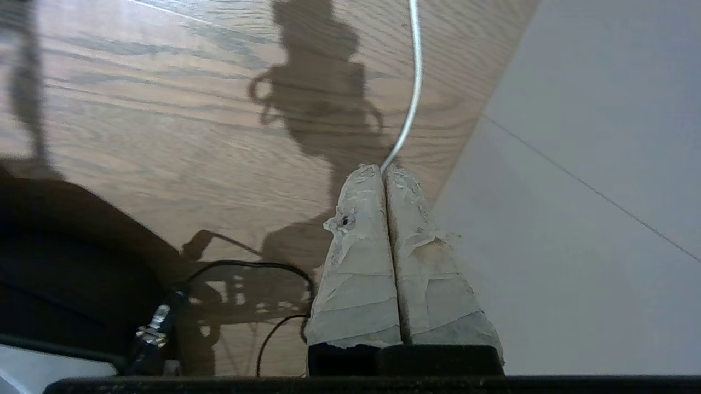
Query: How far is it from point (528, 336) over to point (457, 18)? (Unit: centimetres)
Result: Just about 44.6 cm.
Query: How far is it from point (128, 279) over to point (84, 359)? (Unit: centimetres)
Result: Just about 14.8 cm.
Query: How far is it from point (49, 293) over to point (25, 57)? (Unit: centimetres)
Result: Just about 25.7 cm.
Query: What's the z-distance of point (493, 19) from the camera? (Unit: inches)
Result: I'd estimate 19.7 in.
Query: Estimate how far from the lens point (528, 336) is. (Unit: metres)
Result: I'd estimate 0.480 m.
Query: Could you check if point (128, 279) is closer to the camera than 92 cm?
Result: Yes.
